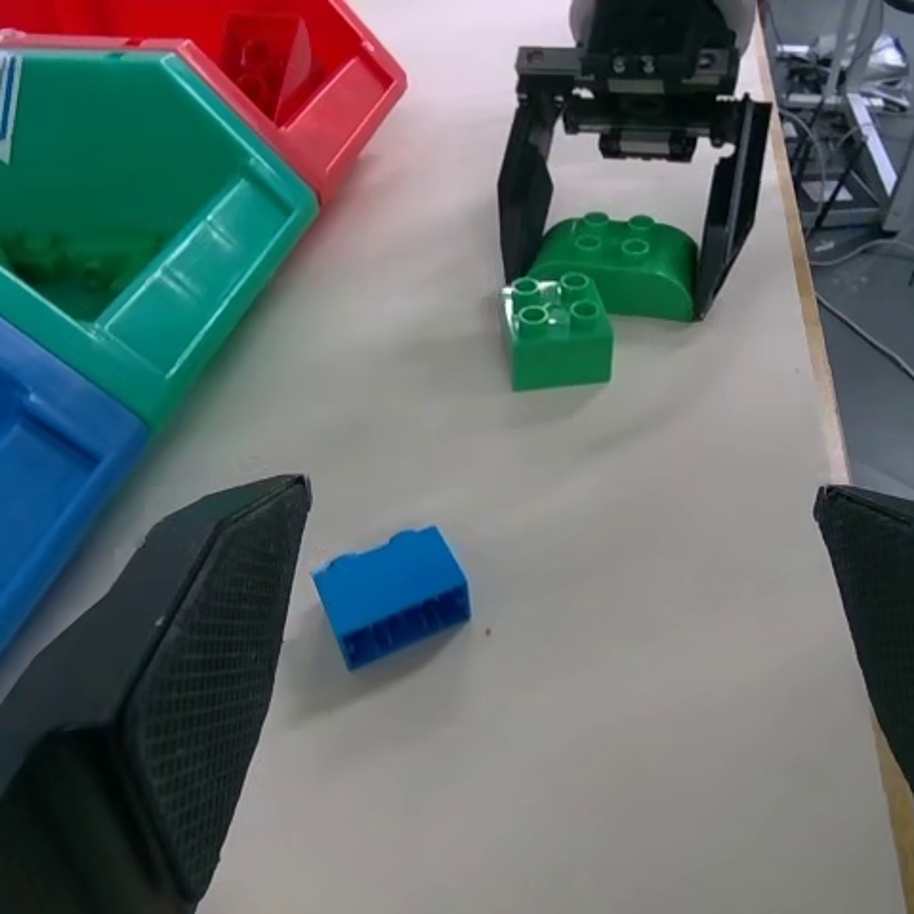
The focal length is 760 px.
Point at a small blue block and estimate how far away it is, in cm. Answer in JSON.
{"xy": [394, 594], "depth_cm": 17.3}
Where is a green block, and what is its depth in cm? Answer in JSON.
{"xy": [640, 260], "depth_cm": 25.8}
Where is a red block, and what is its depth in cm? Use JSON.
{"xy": [296, 65], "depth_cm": 29.9}
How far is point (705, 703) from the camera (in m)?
0.168
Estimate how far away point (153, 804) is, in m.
0.060
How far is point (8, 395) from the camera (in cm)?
17.7
